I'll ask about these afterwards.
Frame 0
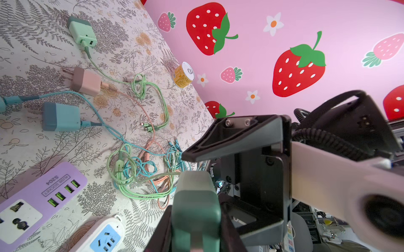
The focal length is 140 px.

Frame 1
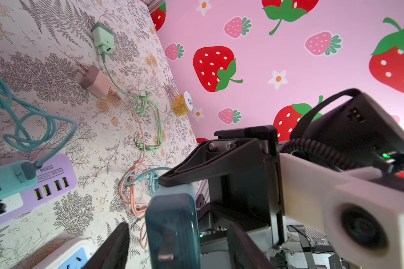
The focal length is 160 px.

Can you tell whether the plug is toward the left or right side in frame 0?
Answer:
left
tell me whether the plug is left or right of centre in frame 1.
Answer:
left
